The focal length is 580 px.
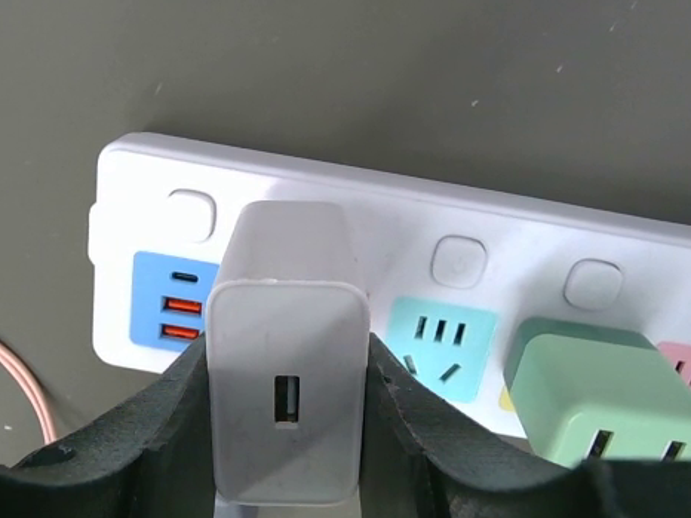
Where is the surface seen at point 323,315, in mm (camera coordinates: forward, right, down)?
(111, -4, 11)

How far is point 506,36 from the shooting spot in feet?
0.606

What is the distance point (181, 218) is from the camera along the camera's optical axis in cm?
17.7

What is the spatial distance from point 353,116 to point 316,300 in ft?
0.330

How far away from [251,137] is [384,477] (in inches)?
5.27

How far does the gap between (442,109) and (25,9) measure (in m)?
0.141

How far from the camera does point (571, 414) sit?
146mm

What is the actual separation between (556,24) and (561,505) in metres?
0.176

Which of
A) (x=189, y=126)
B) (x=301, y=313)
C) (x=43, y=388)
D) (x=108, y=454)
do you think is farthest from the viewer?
(x=43, y=388)

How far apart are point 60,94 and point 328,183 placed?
0.100 meters

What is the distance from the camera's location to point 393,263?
0.180 m

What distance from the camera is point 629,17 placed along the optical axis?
0.183 m

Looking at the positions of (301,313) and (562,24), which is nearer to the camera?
(301,313)

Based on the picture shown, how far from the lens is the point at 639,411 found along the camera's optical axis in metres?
0.145

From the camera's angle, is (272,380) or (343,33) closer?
(272,380)

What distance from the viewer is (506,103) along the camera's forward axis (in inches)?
7.54

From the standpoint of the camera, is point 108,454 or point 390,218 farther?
point 390,218

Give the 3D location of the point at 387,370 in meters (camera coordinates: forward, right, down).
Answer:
(0.115, 0.008, 0.022)

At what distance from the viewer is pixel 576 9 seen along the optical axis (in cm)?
18.2

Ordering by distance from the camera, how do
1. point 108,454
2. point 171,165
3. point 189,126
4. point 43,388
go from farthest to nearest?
point 43,388 > point 189,126 > point 171,165 > point 108,454

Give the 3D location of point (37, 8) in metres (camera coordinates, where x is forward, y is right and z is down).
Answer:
(0.183, -0.101, -0.082)

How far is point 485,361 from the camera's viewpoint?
191mm
